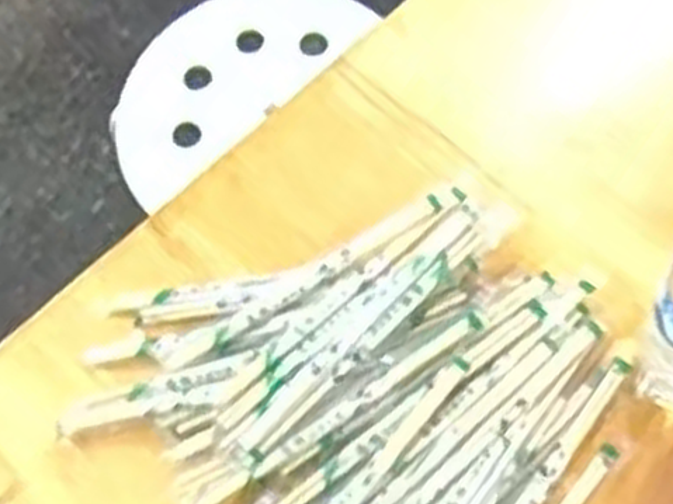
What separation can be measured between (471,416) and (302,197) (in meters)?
0.195

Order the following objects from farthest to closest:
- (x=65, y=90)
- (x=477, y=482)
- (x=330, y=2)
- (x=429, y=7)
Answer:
(x=65, y=90) → (x=330, y=2) → (x=429, y=7) → (x=477, y=482)

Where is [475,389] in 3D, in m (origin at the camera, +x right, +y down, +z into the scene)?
(0.083, 0.082, 0.671)

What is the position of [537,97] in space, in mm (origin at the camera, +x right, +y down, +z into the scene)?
(137, -106, 761)

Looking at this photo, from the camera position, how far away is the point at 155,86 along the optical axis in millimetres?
1207

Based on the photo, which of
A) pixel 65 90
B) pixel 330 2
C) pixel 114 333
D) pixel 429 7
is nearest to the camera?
pixel 114 333

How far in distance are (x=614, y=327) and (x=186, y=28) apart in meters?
0.702

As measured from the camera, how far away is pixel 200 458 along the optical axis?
68.0cm

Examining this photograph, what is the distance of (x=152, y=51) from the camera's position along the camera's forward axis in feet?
4.003

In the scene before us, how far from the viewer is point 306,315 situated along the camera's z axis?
0.703 m

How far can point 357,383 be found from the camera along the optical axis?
26.62 inches

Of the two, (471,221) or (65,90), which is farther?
(65,90)

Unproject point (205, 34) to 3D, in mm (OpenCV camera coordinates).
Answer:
(-140, -234, 1218)

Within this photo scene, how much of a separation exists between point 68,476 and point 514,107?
0.375m

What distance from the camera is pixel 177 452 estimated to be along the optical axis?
2.277ft

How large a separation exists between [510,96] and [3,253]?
3.427 feet

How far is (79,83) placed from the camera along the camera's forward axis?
178.4 cm

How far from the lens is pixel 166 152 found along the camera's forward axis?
1173 millimetres

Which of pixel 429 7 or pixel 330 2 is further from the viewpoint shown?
pixel 330 2

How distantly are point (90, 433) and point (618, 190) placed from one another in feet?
1.214

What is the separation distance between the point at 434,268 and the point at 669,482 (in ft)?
0.621

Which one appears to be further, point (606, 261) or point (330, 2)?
point (330, 2)

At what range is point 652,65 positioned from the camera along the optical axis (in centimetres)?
76.6
